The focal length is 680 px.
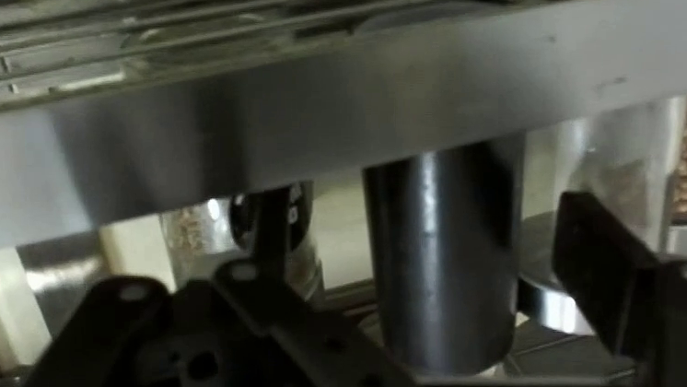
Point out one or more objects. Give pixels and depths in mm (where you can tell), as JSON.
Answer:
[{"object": "black container", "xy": [444, 262], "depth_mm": 161}, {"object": "round-labelled jar", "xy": [199, 242], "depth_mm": 170}, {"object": "clear jar", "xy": [611, 165]}]

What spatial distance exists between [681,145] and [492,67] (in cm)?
8.3

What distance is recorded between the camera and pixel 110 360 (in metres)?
0.10

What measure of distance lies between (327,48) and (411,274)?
2.74 inches

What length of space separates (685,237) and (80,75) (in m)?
0.18

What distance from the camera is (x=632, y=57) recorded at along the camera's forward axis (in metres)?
0.13

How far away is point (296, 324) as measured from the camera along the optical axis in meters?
0.10

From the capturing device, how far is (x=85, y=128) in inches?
4.23

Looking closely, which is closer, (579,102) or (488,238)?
(579,102)

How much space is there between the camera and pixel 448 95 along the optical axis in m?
0.12

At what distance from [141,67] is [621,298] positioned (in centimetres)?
10.9

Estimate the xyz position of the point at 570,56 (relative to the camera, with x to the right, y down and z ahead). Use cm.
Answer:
(4.2, -2.6, 12.8)

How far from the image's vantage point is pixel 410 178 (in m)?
0.15

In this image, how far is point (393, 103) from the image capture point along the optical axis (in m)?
0.12

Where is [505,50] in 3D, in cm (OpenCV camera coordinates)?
(2.9, -2.6, 12.4)

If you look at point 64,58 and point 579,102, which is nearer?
point 579,102

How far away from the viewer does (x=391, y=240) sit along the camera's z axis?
0.16 m

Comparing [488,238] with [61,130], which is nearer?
[61,130]
